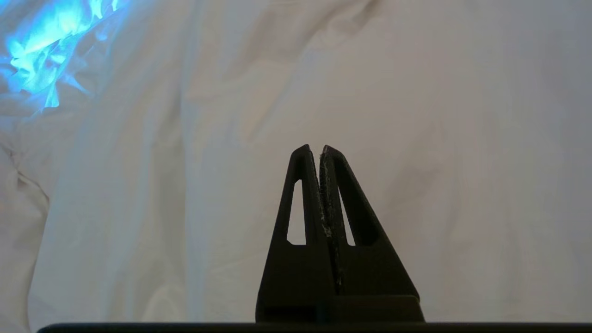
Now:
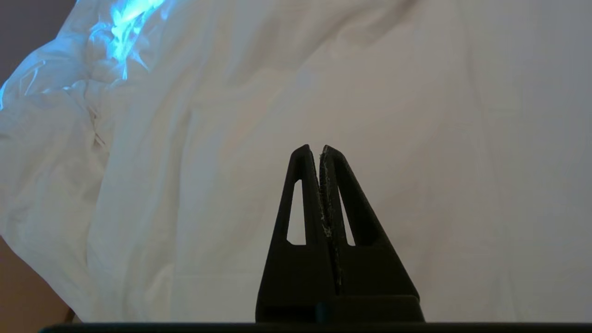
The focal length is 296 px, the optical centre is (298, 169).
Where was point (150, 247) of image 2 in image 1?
[137, 275]
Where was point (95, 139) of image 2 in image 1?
[19, 178]
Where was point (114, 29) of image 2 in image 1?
[14, 62]
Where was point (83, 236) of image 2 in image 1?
[14, 299]
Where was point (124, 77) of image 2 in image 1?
[52, 105]
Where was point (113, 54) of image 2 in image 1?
[22, 86]
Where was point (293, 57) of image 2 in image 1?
[287, 48]
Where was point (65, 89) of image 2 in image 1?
out of view
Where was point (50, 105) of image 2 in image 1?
out of view
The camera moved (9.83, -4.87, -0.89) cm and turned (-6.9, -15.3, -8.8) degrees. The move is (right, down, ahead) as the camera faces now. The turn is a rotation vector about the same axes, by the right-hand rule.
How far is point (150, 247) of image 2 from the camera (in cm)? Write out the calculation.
In image 1: (137, 275)
Lens distortion: small
With the camera's turn undone = (137, 275) rotated by (6.9, 15.3, 8.8) degrees = (222, 211)
Disparity in x = 222 - 150 = 72 px
Pixels from centre = 222 - 298 = -76 px
Depth = (focal length * move right - pixels from centre * move ahead) / disparity = (296 * 9.83 - (-76) * (-0.89)) / 72 = (2909.68 - 67.64) / 72 = 2842.04 / 72 = 39.5 cm
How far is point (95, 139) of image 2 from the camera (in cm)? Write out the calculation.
In image 1: (19, 178)
Lens distortion: small
With the camera's turn undone = (19, 178) rotated by (6.9, 15.3, 8.8) degrees = (142, 113)
Disparity in x = 142 - 95 = 47 px
Pixels from centre = 142 - 298 = -156 px
Depth = (focal length * move right - pixels from centre * move ahead) / disparity = (296 * 9.83 - (-156) * (-0.89)) / 47 = (2909.68 - 138.84) / 47 = 2770.84 / 47 = 59.0 cm
